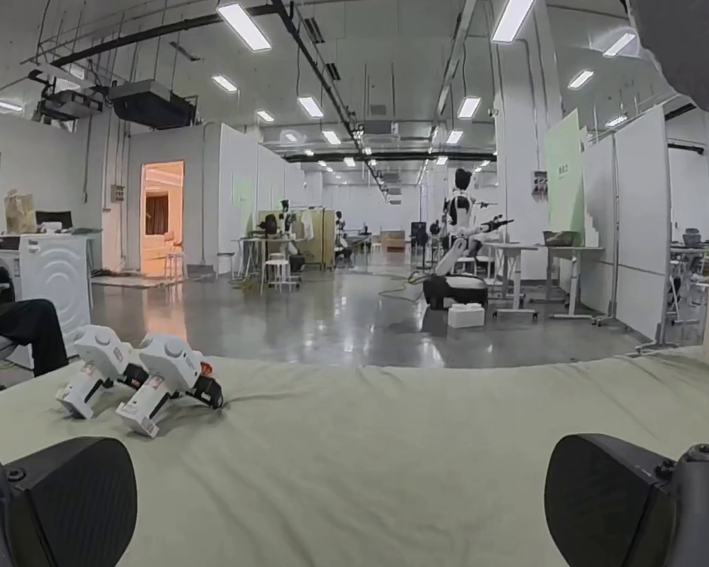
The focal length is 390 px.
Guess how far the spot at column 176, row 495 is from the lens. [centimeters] 45.5 centimeters.
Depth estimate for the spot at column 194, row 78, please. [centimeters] 628.5 centimeters.
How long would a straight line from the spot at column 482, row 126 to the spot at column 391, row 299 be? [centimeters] 427.7 centimeters.
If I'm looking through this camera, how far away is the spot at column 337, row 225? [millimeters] 7028 millimeters.
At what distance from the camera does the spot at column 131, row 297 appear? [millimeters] 4780 millimeters.
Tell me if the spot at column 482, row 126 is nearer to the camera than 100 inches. No.
